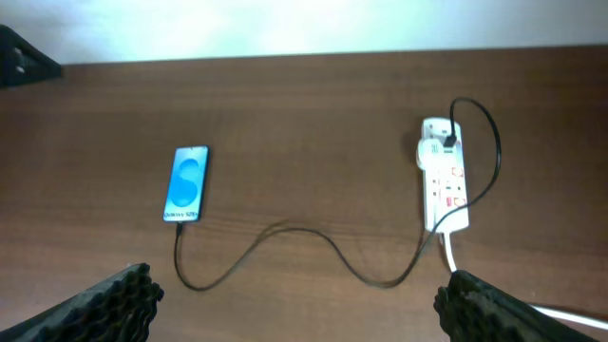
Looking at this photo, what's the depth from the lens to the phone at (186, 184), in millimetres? That's 607 millimetres.
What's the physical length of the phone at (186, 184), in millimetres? That's around 155 millimetres.
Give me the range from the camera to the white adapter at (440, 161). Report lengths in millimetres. The white adapter at (440, 161) sits about 506 millimetres away.
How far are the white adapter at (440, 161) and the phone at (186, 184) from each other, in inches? About 18.4 inches.
